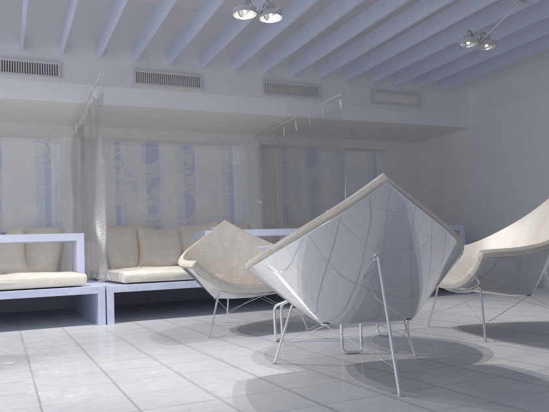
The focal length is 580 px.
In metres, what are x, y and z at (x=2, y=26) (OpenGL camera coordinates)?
(-2.49, 1.64, -5.24)

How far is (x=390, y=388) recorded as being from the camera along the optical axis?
81.3 inches

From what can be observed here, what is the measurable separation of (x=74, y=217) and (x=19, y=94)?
1365 millimetres

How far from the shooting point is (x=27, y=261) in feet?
19.4

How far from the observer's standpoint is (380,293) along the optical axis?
2.21 meters

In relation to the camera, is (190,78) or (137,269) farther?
(190,78)

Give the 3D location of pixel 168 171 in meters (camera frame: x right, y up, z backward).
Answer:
(-1.29, 0.41, -7.02)

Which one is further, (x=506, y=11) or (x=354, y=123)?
(x=354, y=123)

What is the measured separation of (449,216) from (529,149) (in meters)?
1.50

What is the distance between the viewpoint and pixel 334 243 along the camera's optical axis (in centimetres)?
211

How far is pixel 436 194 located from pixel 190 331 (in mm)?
5180

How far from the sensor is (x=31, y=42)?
17.5ft

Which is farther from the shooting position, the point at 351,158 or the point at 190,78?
the point at 351,158

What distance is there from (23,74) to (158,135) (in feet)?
6.06

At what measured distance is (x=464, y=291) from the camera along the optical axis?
10.7 feet

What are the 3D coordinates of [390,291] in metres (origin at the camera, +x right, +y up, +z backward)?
(0.44, -0.33, -2.22)

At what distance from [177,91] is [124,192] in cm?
154

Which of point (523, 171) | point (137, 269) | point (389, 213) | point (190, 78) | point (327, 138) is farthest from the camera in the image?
point (523, 171)

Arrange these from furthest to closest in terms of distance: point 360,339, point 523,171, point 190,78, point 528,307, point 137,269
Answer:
point 523,171
point 190,78
point 137,269
point 528,307
point 360,339

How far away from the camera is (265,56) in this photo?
637 cm

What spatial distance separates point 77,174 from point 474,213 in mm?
4848

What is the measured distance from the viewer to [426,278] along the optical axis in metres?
2.26

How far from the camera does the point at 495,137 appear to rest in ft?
23.5
